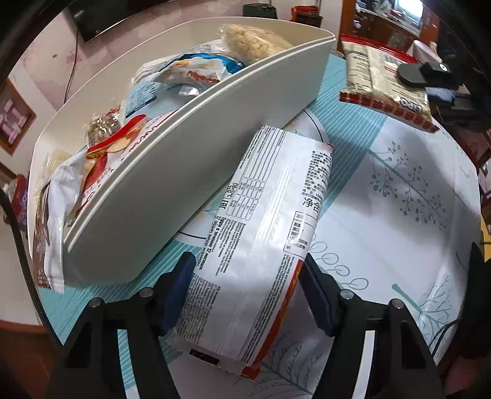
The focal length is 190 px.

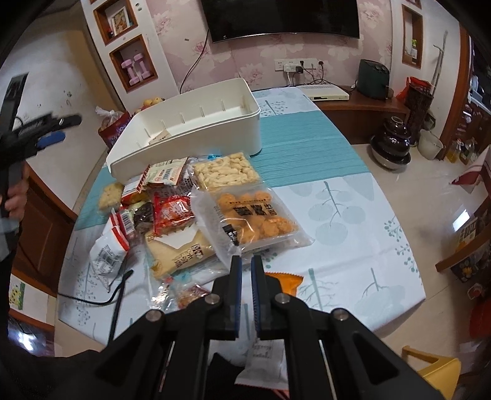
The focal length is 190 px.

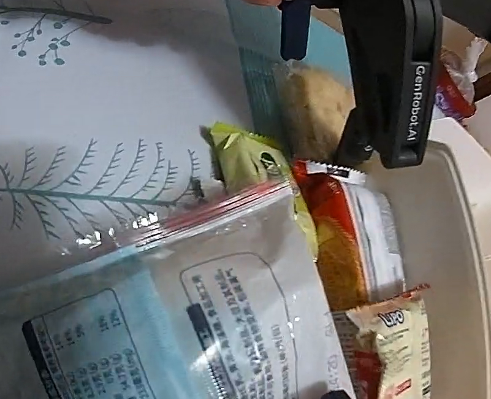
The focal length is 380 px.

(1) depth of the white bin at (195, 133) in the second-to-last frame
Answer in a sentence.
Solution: The z-distance from the camera to the white bin at (195, 133) in the second-to-last frame is 283 millimetres.
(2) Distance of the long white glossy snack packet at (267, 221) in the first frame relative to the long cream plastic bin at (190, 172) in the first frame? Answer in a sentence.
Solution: From the long cream plastic bin at (190, 172) in the first frame to the long white glossy snack packet at (267, 221) in the first frame it is 53 millimetres.
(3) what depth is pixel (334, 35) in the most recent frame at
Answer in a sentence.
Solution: Pixel (334, 35) in the most recent frame appears at a camera distance of 386 millimetres.
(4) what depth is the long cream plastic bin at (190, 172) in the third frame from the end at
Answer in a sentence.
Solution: The long cream plastic bin at (190, 172) in the third frame from the end appears at a camera distance of 107 millimetres.
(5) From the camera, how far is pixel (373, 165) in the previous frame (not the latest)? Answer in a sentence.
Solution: The distance between the lens and pixel (373, 165) in the previous frame (not the latest) is 1149 millimetres.
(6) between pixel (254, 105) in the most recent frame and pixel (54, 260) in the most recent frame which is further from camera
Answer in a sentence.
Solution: As for pixel (254, 105) in the most recent frame and pixel (54, 260) in the most recent frame, the farther away is pixel (254, 105) in the most recent frame.
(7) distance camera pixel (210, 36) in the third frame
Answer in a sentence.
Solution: Pixel (210, 36) in the third frame is at a depth of 250 millimetres.
